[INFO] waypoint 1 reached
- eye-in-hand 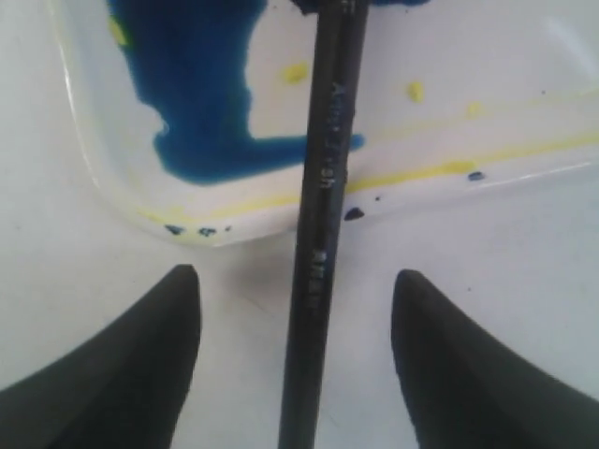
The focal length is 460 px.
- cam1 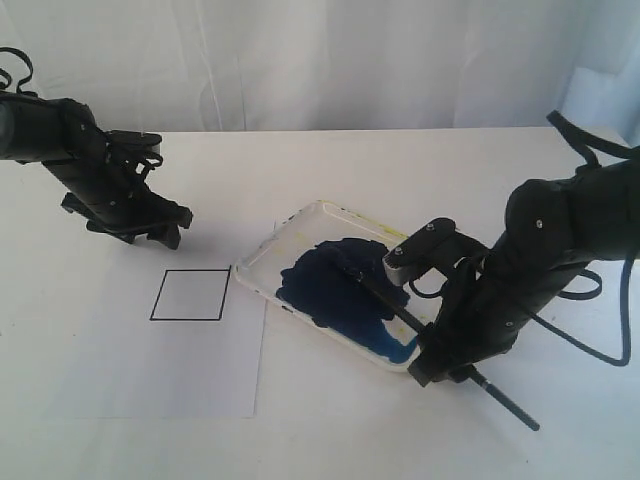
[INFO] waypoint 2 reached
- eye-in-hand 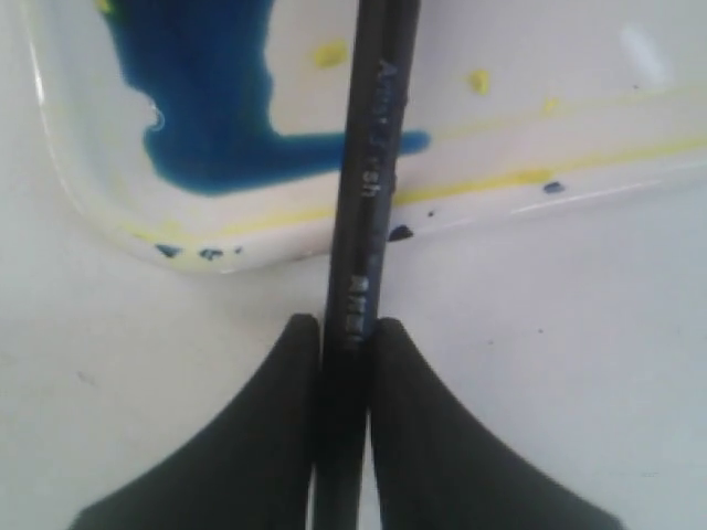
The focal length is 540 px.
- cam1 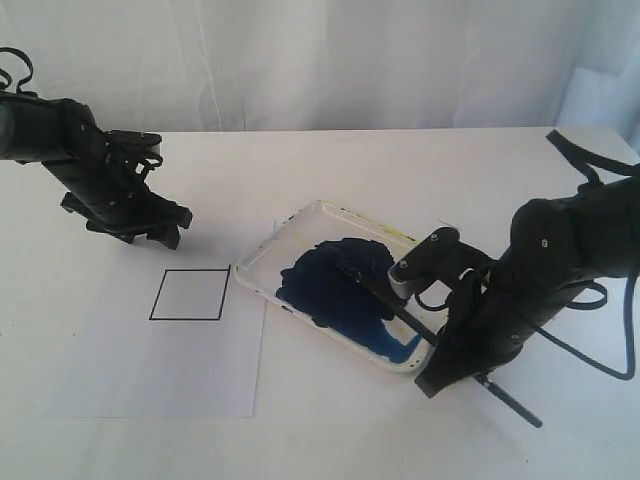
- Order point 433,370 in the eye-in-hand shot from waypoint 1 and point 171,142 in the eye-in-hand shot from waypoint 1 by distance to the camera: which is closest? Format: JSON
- {"value": "point 433,370 in the eye-in-hand shot from waypoint 1"}
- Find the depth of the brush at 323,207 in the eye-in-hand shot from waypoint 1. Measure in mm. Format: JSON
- {"value_mm": 102}
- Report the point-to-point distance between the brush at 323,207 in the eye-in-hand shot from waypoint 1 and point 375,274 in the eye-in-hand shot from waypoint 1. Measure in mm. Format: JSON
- {"value_mm": 52}
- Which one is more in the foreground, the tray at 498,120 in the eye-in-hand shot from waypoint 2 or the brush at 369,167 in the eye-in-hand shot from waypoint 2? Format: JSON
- {"value": "brush"}
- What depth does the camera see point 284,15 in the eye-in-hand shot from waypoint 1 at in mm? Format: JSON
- {"value_mm": 134}
